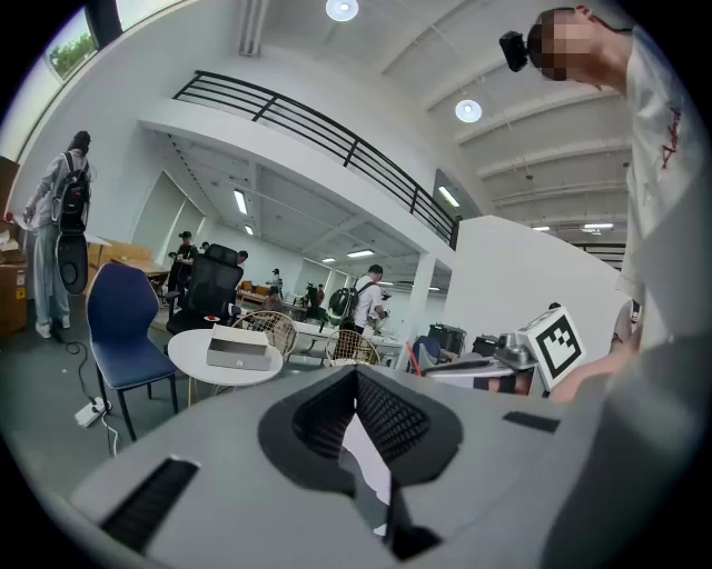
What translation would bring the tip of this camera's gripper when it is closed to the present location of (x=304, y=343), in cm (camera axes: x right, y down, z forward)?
(-72.0, 78.5, 211.4)

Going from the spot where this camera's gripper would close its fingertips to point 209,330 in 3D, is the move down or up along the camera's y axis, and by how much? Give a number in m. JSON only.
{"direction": "down", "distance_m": 0.184}

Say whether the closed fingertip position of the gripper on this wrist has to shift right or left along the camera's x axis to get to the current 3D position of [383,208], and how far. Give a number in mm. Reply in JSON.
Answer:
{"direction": "right", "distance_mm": 421}

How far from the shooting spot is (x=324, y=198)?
107.30 inches

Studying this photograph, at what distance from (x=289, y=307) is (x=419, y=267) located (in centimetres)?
318.4

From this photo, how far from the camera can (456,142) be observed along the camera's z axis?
3472mm

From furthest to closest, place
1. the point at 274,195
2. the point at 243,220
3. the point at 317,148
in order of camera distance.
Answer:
1. the point at 243,220
2. the point at 274,195
3. the point at 317,148

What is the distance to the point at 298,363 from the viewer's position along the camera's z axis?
2.108 meters

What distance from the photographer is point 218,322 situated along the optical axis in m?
1.279

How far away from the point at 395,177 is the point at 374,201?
907mm

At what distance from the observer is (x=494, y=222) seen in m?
2.927

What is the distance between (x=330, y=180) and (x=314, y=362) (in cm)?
260.3

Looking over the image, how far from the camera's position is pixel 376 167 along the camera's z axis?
8.384ft

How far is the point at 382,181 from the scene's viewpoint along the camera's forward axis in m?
2.621

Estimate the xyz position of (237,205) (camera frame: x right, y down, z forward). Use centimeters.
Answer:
(-311.9, -211.0, 368.2)

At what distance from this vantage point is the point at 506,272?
255.5cm

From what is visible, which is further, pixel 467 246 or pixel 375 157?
pixel 467 246

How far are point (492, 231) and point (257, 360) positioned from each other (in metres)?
4.308

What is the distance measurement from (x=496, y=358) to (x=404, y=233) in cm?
272.8

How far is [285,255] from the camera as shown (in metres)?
5.967

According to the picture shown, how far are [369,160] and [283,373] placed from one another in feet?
11.272

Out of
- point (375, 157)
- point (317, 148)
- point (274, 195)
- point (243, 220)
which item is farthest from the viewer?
point (243, 220)

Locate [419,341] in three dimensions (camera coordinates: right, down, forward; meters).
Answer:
(0.929, 0.828, 2.254)

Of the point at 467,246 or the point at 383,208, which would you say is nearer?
the point at 383,208

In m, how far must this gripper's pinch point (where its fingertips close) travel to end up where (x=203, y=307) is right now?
1.846

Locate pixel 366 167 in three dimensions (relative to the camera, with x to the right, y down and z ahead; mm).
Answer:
(190, -1961, 2470)

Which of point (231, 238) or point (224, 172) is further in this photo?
point (231, 238)
